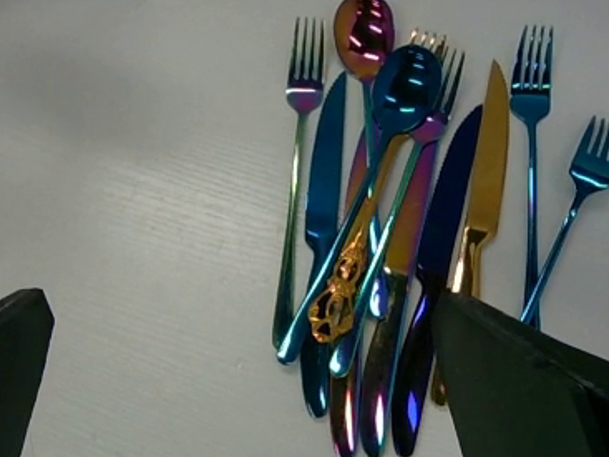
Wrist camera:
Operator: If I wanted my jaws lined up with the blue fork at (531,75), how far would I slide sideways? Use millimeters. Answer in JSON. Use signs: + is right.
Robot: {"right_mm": 182}
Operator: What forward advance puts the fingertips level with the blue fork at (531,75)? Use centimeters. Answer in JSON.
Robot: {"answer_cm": 25.0}
